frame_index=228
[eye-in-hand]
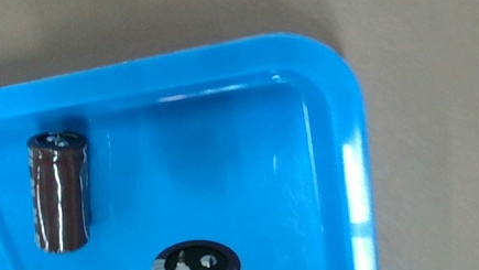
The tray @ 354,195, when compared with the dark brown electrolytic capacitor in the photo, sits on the right.
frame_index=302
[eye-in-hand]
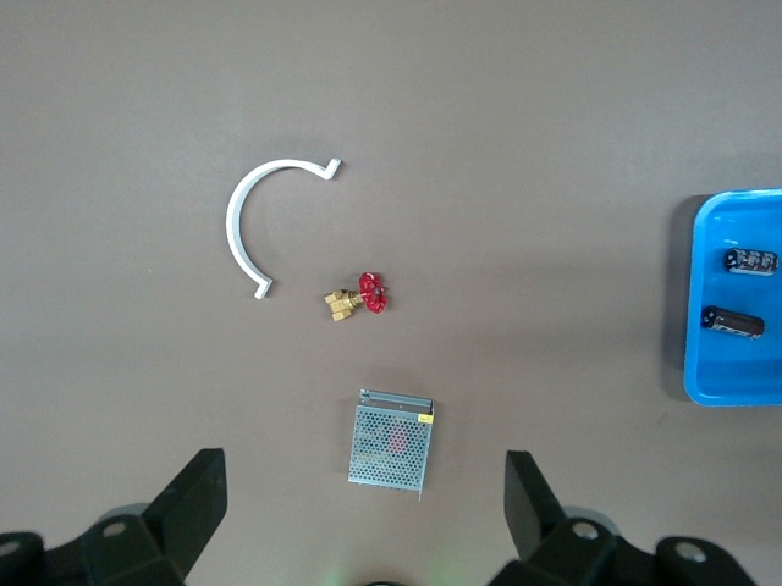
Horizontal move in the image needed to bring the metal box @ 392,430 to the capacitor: right.
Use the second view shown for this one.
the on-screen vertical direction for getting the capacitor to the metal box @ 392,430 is down
